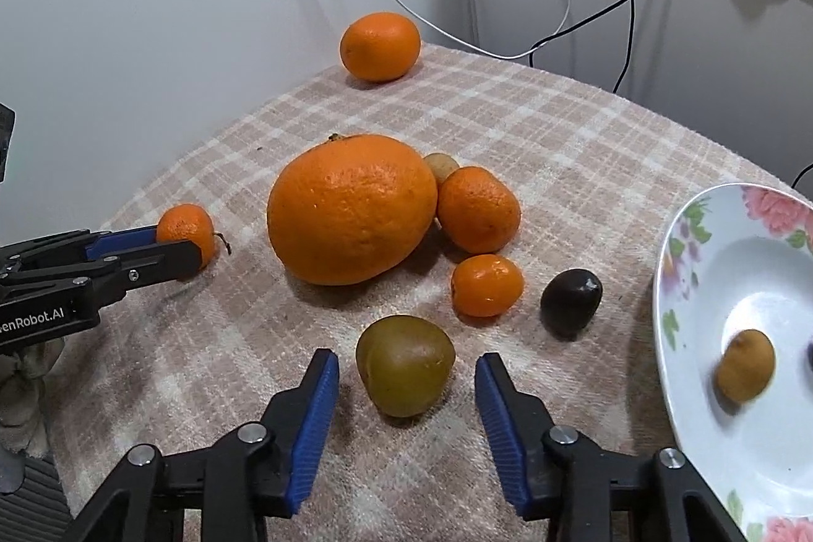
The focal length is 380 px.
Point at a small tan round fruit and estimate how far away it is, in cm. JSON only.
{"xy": [442, 165], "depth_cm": 17.8}
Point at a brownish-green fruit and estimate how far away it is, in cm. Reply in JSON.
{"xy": [404, 358], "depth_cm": 11.6}
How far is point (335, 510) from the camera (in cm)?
10.9
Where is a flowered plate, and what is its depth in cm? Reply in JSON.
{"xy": [724, 255], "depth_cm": 12.6}
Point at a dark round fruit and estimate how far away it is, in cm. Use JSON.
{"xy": [570, 299], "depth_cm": 13.1}
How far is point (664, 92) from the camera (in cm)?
33.6
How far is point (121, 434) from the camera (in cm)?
13.1
